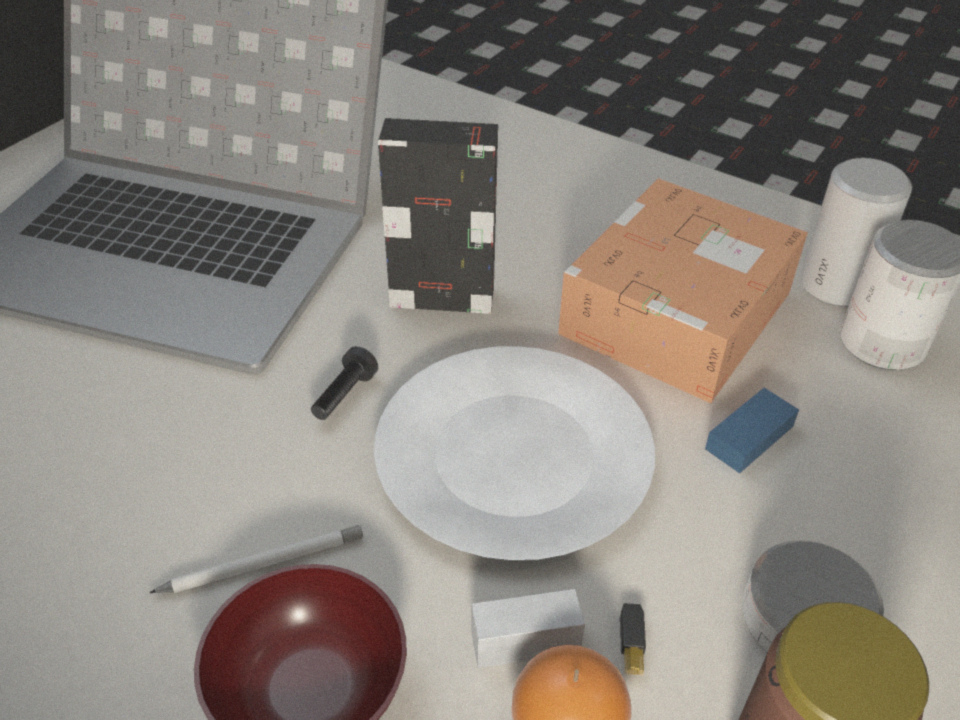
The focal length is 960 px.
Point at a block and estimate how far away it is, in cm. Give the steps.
Location: (525, 626)
Edges: (472, 636), (583, 620)
Span in the image = √((583 − 472)² + (636 − 620)²) = 112 px
Actual span ≈ 7.2 cm
Distance from the camera = focal length × actual span / span in the image = 960 × 7.2 / 112 = 61.7 cm
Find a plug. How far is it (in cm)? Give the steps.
Location: (632, 638)
Edges: (633, 604), (633, 674)
Span in the image = 674 − 604 = 70 px
Actual span ≈ 4.7 cm
Distance from the camera = focal length × actual span / span in the image = 960 × 4.7 / 70 = 64.5 cm
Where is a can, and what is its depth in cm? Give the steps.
Location: (851, 226)
Edges: (830, 304), (878, 160)
Span in the image = √((878 − 830)² + (304 − 160)²) = 152 px
Actual span ≈ 13.3 cm
Distance from the camera = focal length × actual span / span in the image = 960 × 13.3 / 152 = 84.0 cm
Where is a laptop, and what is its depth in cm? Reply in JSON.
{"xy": [199, 173], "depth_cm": 99.2}
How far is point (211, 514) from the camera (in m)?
0.706
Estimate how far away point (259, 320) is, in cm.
84.3
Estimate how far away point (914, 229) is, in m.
0.785
